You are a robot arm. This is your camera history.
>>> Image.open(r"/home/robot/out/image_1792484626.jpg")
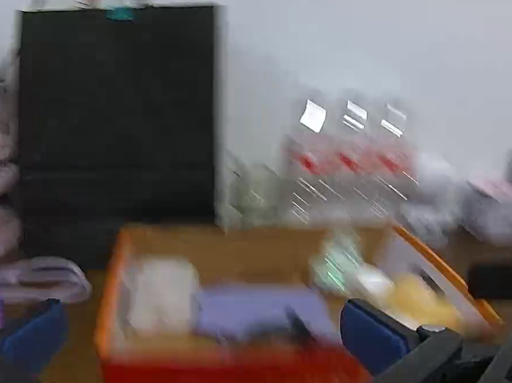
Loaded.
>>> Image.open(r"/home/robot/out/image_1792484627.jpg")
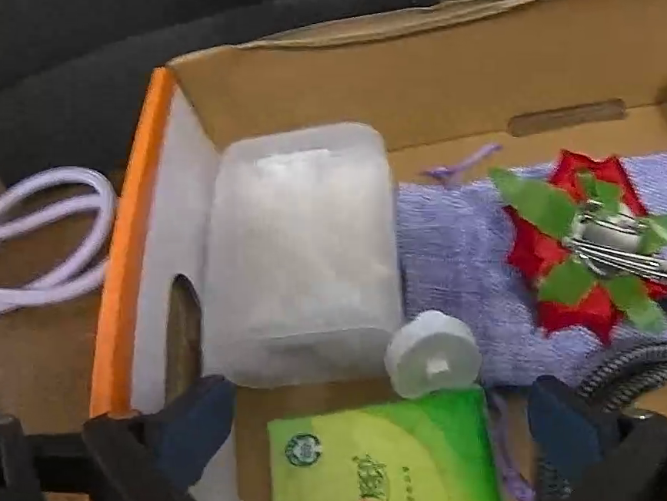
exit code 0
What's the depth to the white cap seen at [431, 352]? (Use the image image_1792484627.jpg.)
16.1 centimeters.
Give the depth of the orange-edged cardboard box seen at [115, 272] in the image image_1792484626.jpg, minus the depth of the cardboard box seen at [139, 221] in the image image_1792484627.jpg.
22.7 centimeters.
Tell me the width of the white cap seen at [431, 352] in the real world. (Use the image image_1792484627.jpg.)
2.7 centimeters.
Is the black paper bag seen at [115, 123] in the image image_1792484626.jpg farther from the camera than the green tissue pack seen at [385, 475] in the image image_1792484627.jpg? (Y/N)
Y.
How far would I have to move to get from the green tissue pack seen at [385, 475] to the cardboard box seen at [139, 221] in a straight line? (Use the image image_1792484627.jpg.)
10.1 centimeters.
